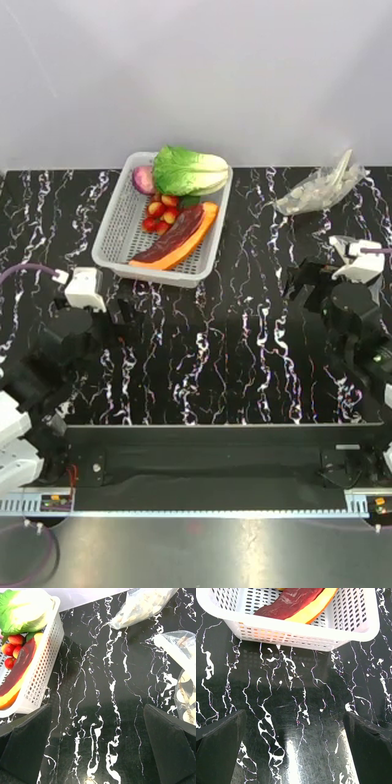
What left-right shift would put the TCP in line with the basket seen at (287, 631)? Use centimetres.
Left 1.1 cm.

Determine the axial distance between the fingertips and the basket seen at (287, 631). Use centimetres.
Roughly 13.1 cm.

